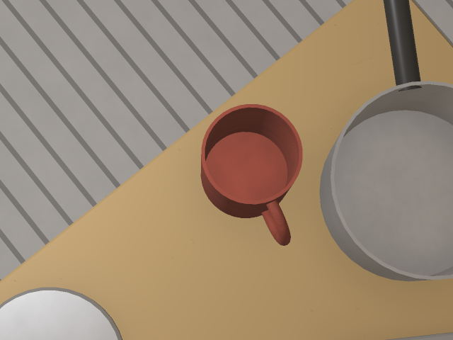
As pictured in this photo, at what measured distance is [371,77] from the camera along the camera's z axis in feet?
3.023

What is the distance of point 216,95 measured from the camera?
1.549 metres

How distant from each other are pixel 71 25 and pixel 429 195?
83.6 cm

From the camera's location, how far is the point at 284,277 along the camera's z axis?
88.9 centimetres

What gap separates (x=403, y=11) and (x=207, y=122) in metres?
0.212

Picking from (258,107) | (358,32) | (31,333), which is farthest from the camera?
(358,32)

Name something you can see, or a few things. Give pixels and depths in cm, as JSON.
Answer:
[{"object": "mug", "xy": [251, 164], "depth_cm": 90.1}]

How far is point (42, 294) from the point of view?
86.6cm

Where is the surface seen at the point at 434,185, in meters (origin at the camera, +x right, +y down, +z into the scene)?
(0.196, 0.014, 0.903)

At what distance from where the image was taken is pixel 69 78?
60.89 inches

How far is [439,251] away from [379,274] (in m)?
0.065

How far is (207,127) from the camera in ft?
2.982

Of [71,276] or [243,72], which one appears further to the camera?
[243,72]

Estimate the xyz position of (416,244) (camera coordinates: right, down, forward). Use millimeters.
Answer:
(177, 69, 894)

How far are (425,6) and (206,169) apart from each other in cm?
90.4

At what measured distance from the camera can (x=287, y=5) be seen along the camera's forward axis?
1.577 metres

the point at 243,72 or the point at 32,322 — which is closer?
the point at 32,322

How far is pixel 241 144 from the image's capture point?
90.3cm
